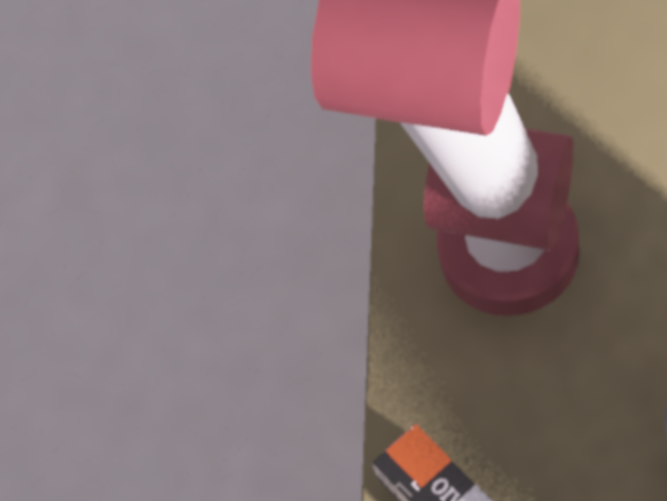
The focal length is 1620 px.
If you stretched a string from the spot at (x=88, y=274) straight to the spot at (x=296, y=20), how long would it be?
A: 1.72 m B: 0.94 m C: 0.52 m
C

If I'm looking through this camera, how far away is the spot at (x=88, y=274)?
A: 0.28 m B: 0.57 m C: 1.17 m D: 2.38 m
D

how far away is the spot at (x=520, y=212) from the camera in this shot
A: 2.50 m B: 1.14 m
B

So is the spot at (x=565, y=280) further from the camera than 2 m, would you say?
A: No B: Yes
A

